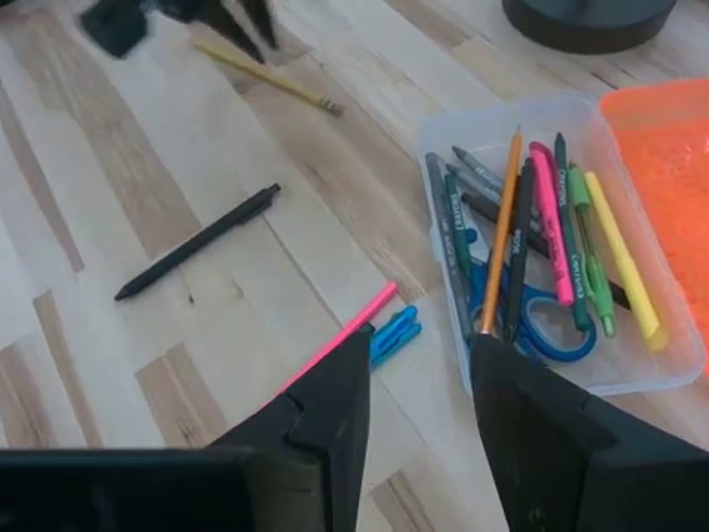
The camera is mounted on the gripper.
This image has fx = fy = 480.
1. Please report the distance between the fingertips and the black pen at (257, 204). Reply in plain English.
288 millimetres in a straight line.
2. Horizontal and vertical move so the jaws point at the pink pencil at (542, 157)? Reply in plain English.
Move 112 millimetres to the right and 9 millimetres up to align with the pink pencil at (542, 157).
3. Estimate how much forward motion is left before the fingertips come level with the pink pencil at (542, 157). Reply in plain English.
Estimated 263 millimetres.
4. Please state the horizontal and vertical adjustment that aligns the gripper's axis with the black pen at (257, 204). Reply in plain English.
The sideways and vertical offset from the gripper's axis to the black pen at (257, 204) is 102 millimetres to the left and 28 millimetres down.
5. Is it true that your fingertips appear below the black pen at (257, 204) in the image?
Yes.
